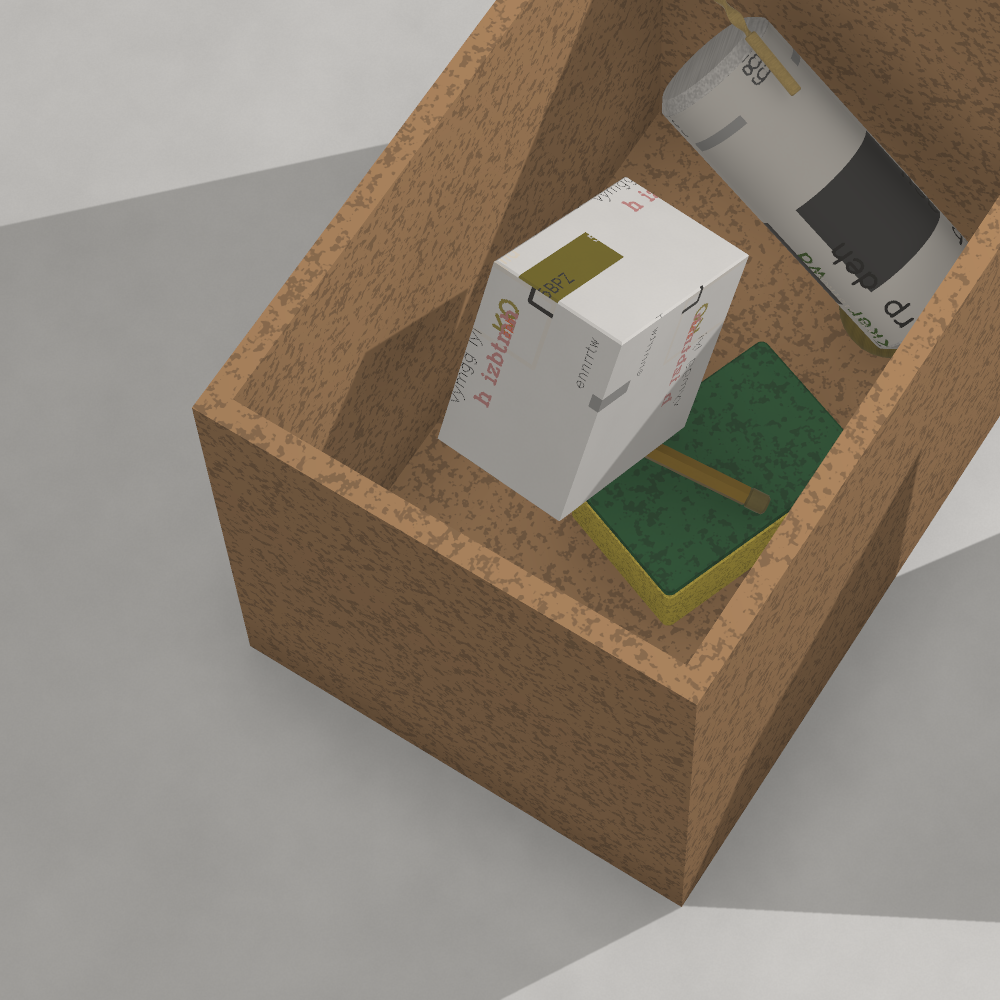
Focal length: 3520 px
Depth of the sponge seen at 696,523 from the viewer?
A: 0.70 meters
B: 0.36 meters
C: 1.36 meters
C: 1.36 meters
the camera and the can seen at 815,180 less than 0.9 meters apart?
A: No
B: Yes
A: No
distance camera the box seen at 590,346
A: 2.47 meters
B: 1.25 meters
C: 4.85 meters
B: 1.25 meters
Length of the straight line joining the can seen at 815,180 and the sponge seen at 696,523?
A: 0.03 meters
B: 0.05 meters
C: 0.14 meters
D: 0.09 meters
C: 0.14 meters
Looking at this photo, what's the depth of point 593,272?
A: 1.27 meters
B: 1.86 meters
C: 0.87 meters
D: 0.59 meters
A: 1.27 meters
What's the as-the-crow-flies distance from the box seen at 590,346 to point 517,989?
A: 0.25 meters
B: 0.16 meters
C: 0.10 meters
A: 0.25 meters
